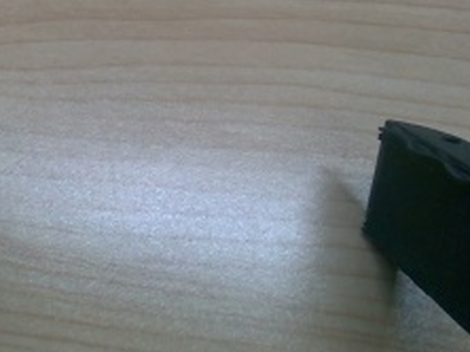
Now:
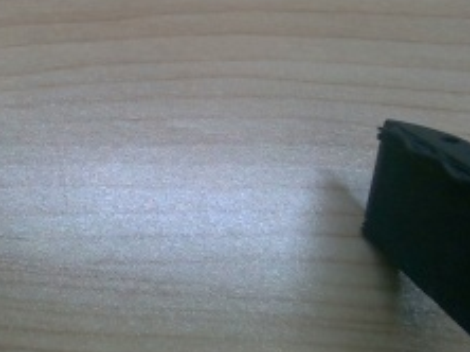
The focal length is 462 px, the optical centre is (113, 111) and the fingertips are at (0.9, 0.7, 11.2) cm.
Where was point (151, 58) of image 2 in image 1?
[205, 60]
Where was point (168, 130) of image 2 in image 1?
[219, 134]
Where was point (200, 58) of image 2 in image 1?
[254, 64]
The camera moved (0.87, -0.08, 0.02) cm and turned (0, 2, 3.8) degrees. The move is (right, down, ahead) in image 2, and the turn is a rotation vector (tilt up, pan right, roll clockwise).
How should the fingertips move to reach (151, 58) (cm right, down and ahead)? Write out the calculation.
In image 1: (205, 60)
Lens distortion: small
With the camera's turn undone = (205, 60) rotated by (0, -2, -3.8) degrees = (185, 55)
Shift in x = 185 − 151 = 34 px
Pixels from centre = 185 − 113 = 72 px
Depth = (focal length × move right − pixels from centre × move ahead) / shift = (462 × 0.87 − 72 × 0.02) / 34 = (401.94 − 1.44) / 34 = 400.5 / 34 = 11.8 cm
Right of the camera = (x − centre x) × depth / focal length = (151 − 113) × 11.8 / 462 = 1.0 cm
Down from the camera = (y − centre y) × depth / focal length = (58 − 111) × 11.8 / 462 = -1.4 cm
From the fingertips = (right, down, depth) − fingertips = (1.0, -1.4, 11.8) − (0.9, 0.7, 11.2) = (0.1, -2.1, 0.6) cm
Is that point where the fingertips would close? maybe
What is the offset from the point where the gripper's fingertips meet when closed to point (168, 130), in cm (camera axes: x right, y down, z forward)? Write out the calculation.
In image 1: (219, 134)
Lens distortion: small
With the camera's turn undone = (219, 134) rotated by (0, -2, -3.8) degrees = (203, 127)
Shift in x = 203 − 168 = 35 px
Pixels from centre = 203 − 113 = 90 px
Depth = (focal length × move right − pixels from centre × move ahead) / shift = (462 × 0.87 − 90 × 0.02) / 35 = (401.94 − 1.8) / 35 = 400.14 / 35 = 11.4 cm
Right of the camera = (x − centre x) × depth / focal length = (168 − 113) × 11.4 / 462 = 1.4 cm
Down from the camera = (y − centre y) × depth / focal length = (130 − 111) × 11.4 / 462 = 0.5 cm
From the fingertips = (right, down, depth) − fingertips = (1.4, 0.5, 11.4) − (0.9, 0.7, 11.2) = (0.5, -0.2, 0.2) cm
Is that point where the fingertips would close? yes
